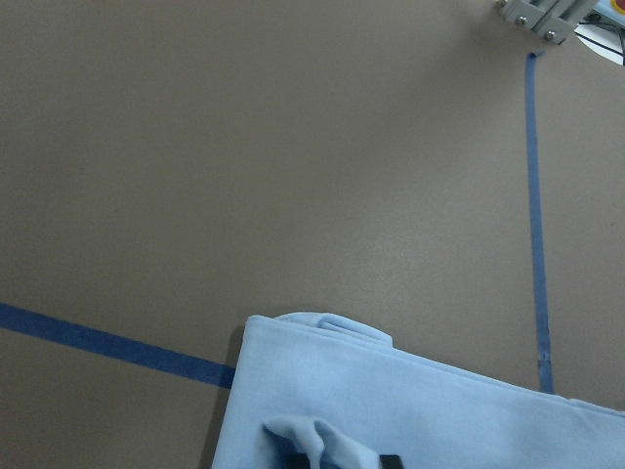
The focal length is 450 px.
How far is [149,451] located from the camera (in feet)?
0.651

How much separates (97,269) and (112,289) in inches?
0.52

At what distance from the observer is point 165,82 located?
288 millimetres

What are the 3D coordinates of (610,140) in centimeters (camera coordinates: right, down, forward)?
(27.2, -8.9, 41.3)

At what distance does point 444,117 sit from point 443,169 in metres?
0.051

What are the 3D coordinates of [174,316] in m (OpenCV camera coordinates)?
(-0.069, 0.039, 0.226)

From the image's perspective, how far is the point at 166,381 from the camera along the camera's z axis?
212 mm

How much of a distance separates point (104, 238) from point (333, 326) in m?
0.126

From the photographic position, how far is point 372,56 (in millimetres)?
359

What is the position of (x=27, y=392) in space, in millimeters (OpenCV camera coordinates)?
(-122, 66, 193)

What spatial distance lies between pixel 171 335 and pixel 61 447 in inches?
2.48

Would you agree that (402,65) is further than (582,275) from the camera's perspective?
Yes

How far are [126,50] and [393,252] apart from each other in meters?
0.212

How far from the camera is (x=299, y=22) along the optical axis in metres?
0.350

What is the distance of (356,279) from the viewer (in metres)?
0.267

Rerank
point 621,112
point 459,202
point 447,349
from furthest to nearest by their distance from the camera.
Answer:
point 621,112, point 459,202, point 447,349

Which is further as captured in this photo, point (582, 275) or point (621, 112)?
point (621, 112)

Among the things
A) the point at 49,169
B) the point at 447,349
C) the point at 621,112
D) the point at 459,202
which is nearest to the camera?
the point at 49,169

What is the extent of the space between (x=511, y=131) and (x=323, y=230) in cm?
20.3

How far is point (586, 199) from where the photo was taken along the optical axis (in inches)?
14.45

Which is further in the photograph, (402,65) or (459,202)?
(402,65)

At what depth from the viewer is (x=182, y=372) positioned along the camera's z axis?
0.708 feet

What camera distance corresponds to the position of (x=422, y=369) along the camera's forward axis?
9.65 inches
